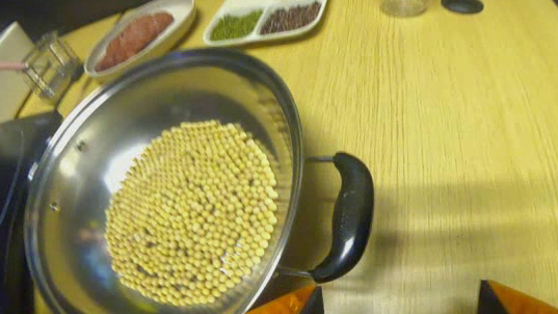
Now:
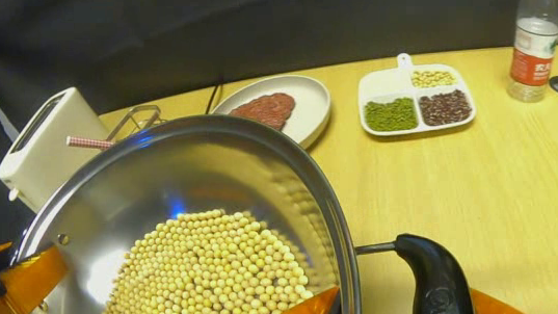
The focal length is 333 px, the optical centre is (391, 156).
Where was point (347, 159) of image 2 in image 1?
hidden
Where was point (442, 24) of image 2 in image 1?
out of view
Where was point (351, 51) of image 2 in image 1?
out of view
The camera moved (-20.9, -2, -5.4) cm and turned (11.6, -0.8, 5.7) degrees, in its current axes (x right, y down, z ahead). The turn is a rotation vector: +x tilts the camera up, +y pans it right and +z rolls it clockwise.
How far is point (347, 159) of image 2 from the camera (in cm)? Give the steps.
In image 1: hidden, so can't triangulate
Depth ≈ 42.6 cm
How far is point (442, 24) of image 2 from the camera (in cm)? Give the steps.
In image 1: out of view, so can't triangulate
Depth ≈ 55.0 cm
